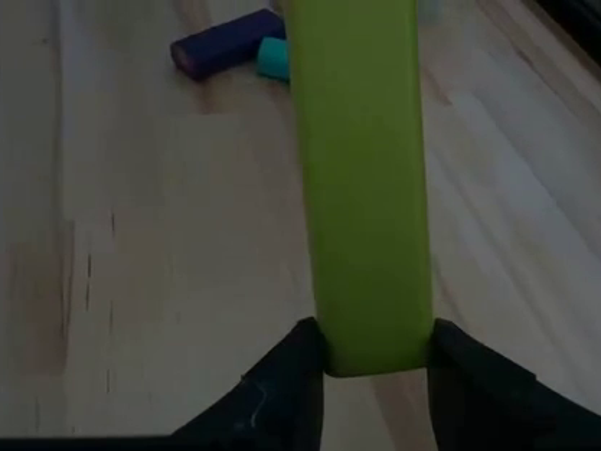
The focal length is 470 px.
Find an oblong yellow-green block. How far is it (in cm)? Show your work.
Pixel: (352, 38)
Opposite edges: (304, 189), (424, 182)
Apparent size = √((424 - 304)² + (189 - 182)²) = 120 px
Actual size ≈ 2.3 cm
Distance = focal length × actual size / apparent size = 470 × 2.3 / 120 = 9.0 cm
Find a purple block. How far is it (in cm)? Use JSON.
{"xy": [221, 48], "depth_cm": 27.5}
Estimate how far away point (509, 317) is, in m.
0.21
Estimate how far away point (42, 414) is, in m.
0.16
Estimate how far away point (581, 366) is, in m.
0.21
